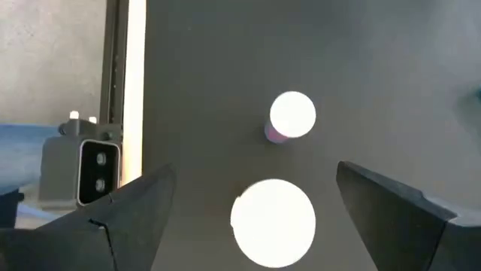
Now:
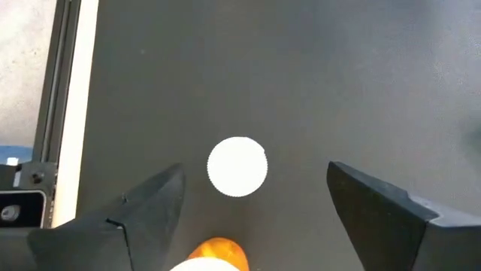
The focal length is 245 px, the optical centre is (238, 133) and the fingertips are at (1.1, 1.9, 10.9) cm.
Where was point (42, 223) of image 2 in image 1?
[118, 171]
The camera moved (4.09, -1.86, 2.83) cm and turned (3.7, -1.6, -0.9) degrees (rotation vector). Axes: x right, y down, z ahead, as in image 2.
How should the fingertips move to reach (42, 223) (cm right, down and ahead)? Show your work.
Same point in image 1: (118, 171)
Lens distortion: small
With the camera's turn undone = (118, 171) rotated by (-3.7, 1.6, 0.9) degrees = (124, 185)
Parallax in x = 124 - 42 = 82 px
Pixels from centre = 124 - 238 = -114 px
Depth = (focal length * move right - pixels from centre * move ahead) / parallax = (245 * 4.09 - (-114) * 2.83) / 82 = (1002.05 - (-322.62)) / 82 = 1324.67 / 82 = 16.2 cm
Right of the camera: about -13.2 cm
Down from the camera: about 6.0 cm
Offset = (right, down, depth) - fingertips = (-13.2, 6.0, 16.2) - (1.1, 1.9, 10.9) = (-14.3, 4.1, 5.3) cm
Is that point where the fingertips would close? no
